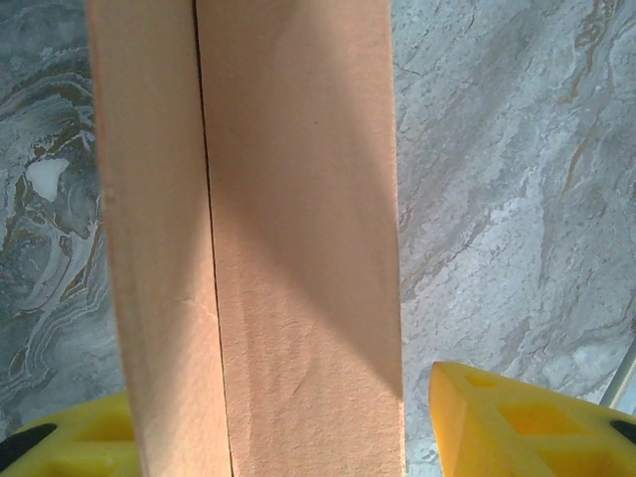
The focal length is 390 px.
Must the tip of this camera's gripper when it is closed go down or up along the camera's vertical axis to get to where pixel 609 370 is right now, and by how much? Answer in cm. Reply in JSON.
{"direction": "down", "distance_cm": 2.9}

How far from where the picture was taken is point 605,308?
18.6 cm

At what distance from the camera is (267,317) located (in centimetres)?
8.1

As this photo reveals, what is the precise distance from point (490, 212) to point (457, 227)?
1.7cm

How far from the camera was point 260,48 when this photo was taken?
0.246 feet

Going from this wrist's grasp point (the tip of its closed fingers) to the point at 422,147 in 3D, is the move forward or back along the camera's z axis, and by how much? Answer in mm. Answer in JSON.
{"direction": "forward", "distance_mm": 88}

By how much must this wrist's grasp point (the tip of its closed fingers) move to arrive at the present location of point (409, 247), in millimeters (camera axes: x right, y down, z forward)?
(40, -31, 92)

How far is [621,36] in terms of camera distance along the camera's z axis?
0.174 meters

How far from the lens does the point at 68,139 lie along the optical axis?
0.183 metres

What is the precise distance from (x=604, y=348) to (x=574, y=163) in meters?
0.091

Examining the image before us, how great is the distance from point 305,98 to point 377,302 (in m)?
0.044

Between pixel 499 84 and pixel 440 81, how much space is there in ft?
0.088

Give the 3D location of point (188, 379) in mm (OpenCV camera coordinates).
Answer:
(-21, 22, 61)

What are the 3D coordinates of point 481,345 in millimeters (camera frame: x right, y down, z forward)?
(77, 52, 189)

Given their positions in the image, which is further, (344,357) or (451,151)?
(451,151)

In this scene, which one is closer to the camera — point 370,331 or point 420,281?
point 370,331

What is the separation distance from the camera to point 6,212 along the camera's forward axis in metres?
0.187

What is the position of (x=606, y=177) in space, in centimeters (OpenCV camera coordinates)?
(13.3, -2.9, 18.0)

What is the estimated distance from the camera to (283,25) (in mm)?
75

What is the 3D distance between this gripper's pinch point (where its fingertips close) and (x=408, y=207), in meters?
0.110

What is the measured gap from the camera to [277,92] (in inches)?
2.99

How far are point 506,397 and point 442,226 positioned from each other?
0.394 feet

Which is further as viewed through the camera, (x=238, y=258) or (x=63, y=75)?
(x=63, y=75)

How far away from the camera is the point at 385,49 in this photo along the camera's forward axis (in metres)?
0.076

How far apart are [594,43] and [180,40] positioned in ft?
0.627
